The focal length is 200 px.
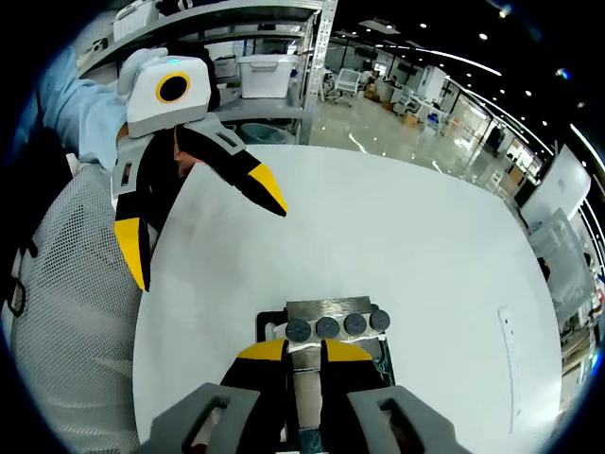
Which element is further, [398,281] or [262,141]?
[262,141]

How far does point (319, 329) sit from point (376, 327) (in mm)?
46

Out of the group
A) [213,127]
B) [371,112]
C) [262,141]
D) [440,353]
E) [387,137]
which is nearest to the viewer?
[213,127]

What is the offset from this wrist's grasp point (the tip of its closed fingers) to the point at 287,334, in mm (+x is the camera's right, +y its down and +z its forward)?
(-17, 6, 7)

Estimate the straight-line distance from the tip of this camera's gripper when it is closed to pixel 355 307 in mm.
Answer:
62

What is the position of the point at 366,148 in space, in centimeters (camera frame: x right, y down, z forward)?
(74.5, -112.7, 217.6)

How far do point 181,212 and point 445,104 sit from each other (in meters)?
5.70

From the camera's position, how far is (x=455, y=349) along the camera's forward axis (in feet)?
0.62

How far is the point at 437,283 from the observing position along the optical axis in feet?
0.82

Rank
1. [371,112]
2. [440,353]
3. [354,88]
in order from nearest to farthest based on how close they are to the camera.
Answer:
[440,353]
[354,88]
[371,112]

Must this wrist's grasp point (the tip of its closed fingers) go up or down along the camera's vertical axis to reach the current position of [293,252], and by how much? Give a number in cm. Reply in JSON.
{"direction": "up", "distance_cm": 4.8}

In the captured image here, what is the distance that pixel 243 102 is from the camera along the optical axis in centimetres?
78.5

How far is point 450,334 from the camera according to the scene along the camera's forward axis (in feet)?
0.66

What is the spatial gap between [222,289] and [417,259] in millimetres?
275

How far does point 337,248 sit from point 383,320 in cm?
13.3

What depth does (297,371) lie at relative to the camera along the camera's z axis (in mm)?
138

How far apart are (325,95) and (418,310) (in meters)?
4.34

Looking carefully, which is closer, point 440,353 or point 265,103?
point 440,353

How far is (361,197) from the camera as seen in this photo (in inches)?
13.40

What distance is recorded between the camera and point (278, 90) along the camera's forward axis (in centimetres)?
80.0

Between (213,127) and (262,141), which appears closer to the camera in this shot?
(213,127)

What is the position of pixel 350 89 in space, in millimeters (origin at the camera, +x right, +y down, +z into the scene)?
(852, -2882, 2916)

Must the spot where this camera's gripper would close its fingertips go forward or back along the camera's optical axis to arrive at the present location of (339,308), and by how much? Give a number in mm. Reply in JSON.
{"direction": "forward", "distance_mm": 44}

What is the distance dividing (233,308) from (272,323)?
45mm

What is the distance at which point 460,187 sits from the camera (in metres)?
0.48

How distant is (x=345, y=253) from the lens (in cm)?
26.1

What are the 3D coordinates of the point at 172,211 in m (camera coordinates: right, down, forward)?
(-0.211, -0.047, 0.265)
